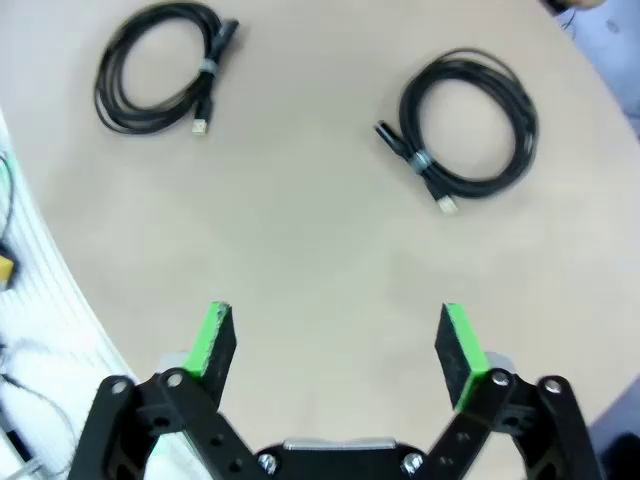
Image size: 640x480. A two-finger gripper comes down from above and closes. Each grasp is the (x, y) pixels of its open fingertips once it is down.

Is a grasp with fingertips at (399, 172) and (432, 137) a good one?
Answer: Yes

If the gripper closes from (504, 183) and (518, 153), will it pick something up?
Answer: No

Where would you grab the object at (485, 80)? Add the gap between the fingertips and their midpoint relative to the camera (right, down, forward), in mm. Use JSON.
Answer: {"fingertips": [[496, 150], [524, 186]], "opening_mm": 42, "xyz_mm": [171, -72, 290]}

